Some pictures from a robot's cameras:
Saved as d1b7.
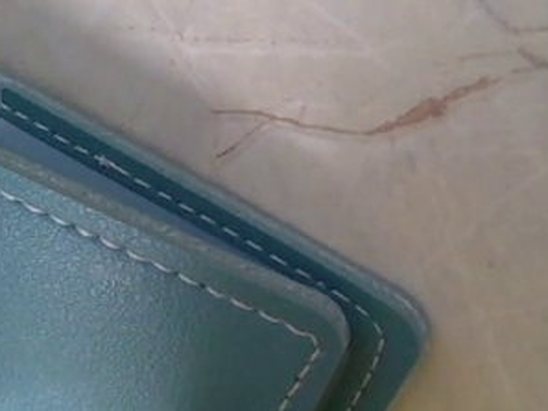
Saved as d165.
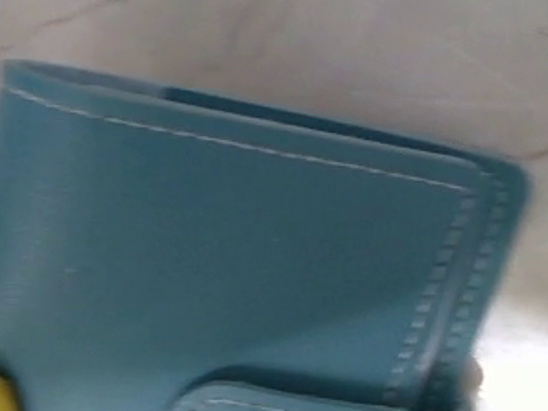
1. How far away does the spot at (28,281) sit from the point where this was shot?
10.5 centimeters.
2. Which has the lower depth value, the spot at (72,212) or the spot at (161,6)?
The spot at (72,212).
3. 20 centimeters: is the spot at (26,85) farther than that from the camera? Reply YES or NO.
NO.
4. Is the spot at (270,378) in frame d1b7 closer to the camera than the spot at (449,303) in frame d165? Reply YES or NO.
YES.
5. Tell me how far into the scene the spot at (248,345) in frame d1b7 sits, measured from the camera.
7.6 centimeters.
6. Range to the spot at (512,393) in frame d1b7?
7.6 centimeters.
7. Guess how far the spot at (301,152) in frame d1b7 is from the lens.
7.7 centimeters.
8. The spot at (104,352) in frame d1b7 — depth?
8.1 centimeters.
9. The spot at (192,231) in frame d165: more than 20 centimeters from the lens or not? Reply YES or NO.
NO.
